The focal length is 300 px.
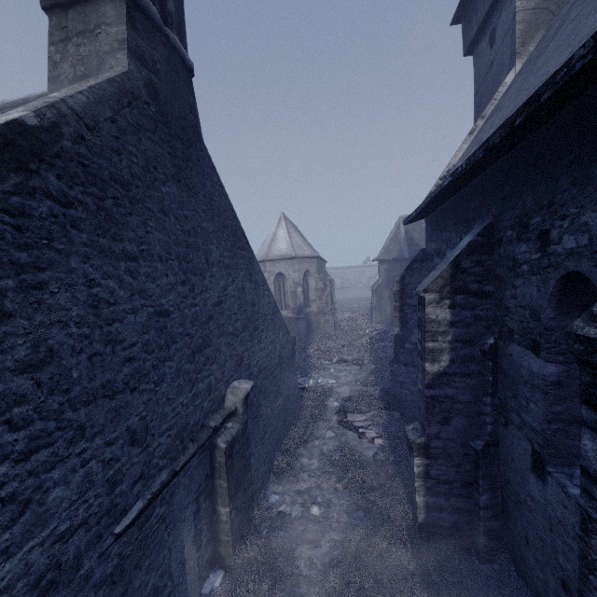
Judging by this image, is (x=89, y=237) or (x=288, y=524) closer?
(x=89, y=237)

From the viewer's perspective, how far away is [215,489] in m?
5.53

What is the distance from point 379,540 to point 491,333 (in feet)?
14.5

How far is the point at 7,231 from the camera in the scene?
2.32 meters

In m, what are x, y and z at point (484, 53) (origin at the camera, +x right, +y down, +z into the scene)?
(6.57, -8.64, 10.53)

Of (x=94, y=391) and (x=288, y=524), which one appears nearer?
(x=94, y=391)

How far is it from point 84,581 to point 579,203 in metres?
6.28

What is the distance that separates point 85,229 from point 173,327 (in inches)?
75.7

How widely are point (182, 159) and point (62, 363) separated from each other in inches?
151

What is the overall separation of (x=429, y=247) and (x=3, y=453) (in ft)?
32.9

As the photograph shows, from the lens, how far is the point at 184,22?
18.6 feet

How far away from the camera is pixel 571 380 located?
155 inches

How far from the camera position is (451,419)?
5.57 m

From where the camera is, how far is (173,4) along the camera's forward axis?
17.5 feet

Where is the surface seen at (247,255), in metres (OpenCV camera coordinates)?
(-1.32, -1.12, 7.73)

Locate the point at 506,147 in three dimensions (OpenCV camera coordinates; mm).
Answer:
(3001, -2178, 4316)

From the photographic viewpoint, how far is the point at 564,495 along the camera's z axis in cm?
373

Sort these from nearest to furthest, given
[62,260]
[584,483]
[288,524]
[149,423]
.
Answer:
[584,483]
[62,260]
[149,423]
[288,524]

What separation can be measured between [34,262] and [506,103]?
9163mm

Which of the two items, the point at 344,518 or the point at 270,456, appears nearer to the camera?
the point at 344,518

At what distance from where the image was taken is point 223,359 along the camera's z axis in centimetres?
618

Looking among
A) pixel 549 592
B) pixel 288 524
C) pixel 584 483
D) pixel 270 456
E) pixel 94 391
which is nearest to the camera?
pixel 584 483

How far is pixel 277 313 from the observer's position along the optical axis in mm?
9883
